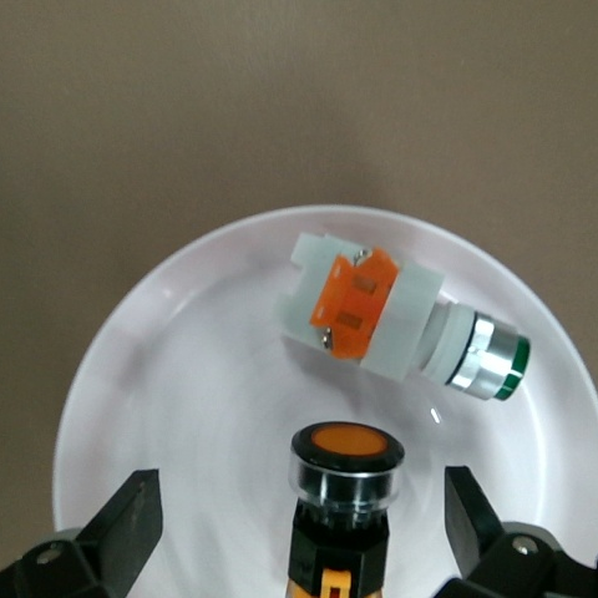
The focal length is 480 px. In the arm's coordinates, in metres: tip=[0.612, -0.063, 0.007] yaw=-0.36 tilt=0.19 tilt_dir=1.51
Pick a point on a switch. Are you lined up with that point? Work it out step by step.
Switch: pixel (346, 467)
Where the gripper would land: (302, 476)
Offset right in the picture ≈ 0.016 m
Offset up in the picture ≈ 0.011 m
Picture right, in the arm's axes = (cos(yaw), sin(yaw)) = (cos(-0.36), sin(-0.36)) = (0.936, -0.352)
Picture up, in the arm's axes = (-sin(yaw), cos(yaw)) = (0.352, 0.936)
Move = offset right · picture right + offset up · picture up = 0.016 · (0.936, -0.352) + 0.011 · (0.352, 0.936) = (0.019, 0.005) m
New position = tip + move = (0.612, -0.063) + (0.019, 0.005) = (0.631, -0.058) m
Length of the move = √(0.019² + 0.005²) = 0.01965 m
Lined up (within 0.02 m)? 0.01965 < 0.02, so yes
